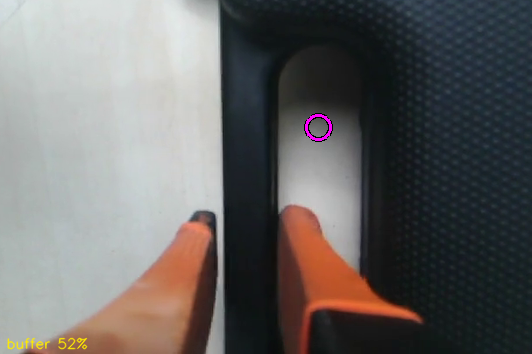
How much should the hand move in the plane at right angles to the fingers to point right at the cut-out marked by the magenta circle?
Correction is 0.023 meters to the right and 0.023 meters up.
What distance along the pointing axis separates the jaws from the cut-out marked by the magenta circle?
Approximately 0.029 meters.
